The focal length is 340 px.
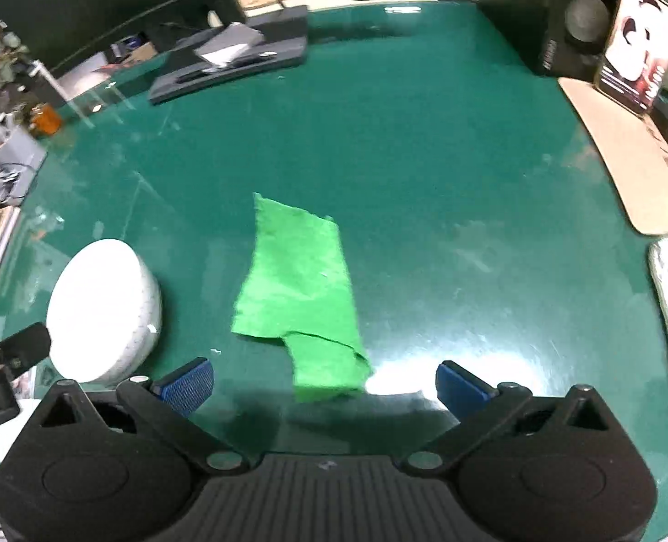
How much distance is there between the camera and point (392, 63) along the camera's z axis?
32.0 cm

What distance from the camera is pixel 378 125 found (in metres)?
0.282

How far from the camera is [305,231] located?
0.228m

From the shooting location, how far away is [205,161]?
30.0 cm

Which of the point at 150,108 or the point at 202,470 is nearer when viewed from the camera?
the point at 202,470

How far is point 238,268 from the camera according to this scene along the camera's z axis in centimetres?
24.6

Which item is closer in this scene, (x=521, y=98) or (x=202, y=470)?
(x=202, y=470)

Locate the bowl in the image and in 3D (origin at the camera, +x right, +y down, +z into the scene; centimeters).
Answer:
(104, 309), at (-15.4, 2.5, 19.2)

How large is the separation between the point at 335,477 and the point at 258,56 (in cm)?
41.0

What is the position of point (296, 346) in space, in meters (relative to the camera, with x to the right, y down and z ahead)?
(-0.022, 0.045, 0.201)

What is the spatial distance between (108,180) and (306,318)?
0.995ft

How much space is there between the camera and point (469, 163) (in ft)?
0.826

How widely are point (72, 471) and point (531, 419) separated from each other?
0.335 feet

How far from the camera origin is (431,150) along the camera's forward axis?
262 mm

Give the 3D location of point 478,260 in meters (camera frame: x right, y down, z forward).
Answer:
(0.098, -0.008, 0.219)

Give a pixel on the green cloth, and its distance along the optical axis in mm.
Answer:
(301, 291), 215 mm

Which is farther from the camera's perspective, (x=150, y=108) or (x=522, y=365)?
(x=150, y=108)

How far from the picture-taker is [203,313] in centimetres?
23.6

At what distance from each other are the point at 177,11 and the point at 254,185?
26.3cm
